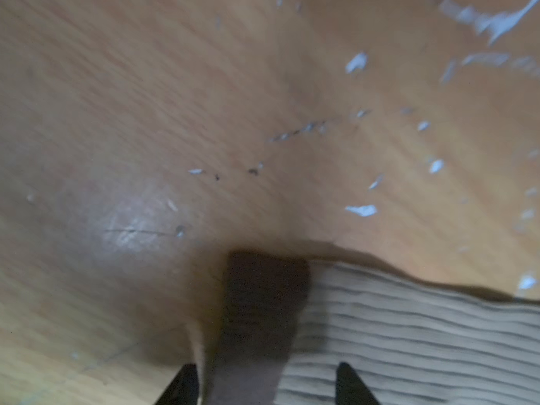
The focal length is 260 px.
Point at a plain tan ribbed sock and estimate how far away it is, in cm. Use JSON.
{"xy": [464, 363], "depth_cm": 12.4}
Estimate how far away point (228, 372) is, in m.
0.104
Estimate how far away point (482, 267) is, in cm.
11.1
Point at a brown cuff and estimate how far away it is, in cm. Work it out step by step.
Position in the image: (265, 281)
Edge pixels: (220, 335), (290, 348)
Apparent span = sqrt((290 - 220)^2 + (348 - 335)^2) = 71 px
Real span: about 2.9 cm
Distance from the camera = focal length * real span / apparent span = 260 * 2.9 / 71 = 10.6 cm
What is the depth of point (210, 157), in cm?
8.5
